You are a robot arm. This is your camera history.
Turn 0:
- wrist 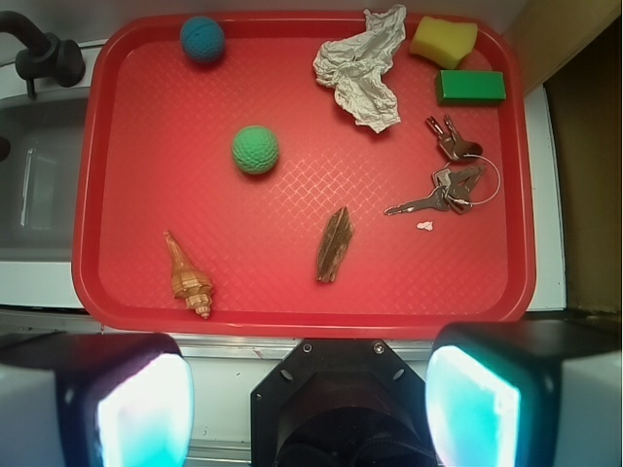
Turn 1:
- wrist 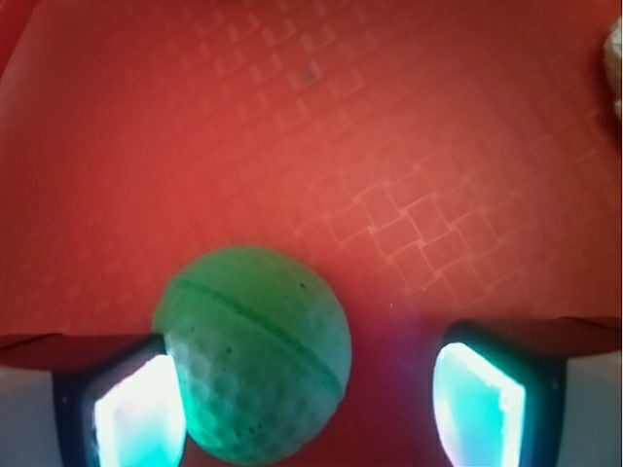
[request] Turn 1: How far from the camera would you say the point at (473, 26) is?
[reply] 3.6 inches
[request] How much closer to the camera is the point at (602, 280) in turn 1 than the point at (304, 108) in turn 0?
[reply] 9.2 inches
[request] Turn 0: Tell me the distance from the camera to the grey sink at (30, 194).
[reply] 12.8 inches
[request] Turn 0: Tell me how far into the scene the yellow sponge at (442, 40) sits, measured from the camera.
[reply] 11.7 inches
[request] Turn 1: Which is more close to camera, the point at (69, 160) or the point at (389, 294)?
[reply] the point at (389, 294)
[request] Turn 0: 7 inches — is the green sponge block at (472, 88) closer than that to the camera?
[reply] no
